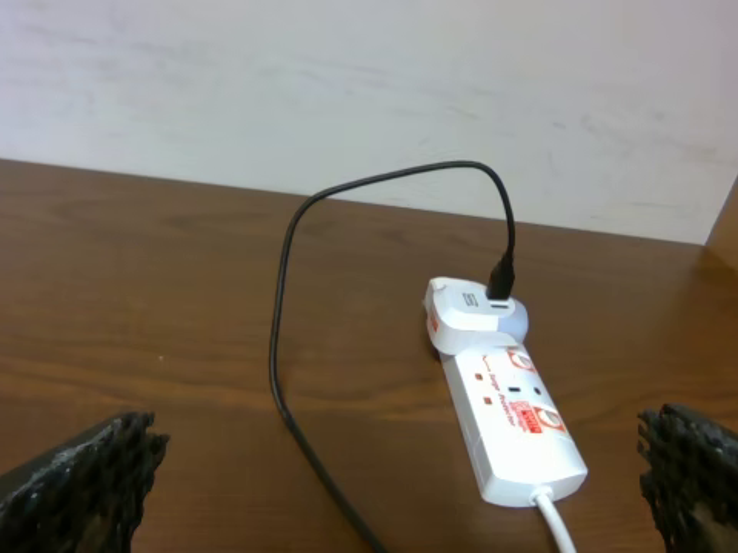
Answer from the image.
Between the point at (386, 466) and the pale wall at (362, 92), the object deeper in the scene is the pale wall at (362, 92).
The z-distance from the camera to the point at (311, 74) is 0.536 meters.
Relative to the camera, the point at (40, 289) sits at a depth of 0.388 meters.
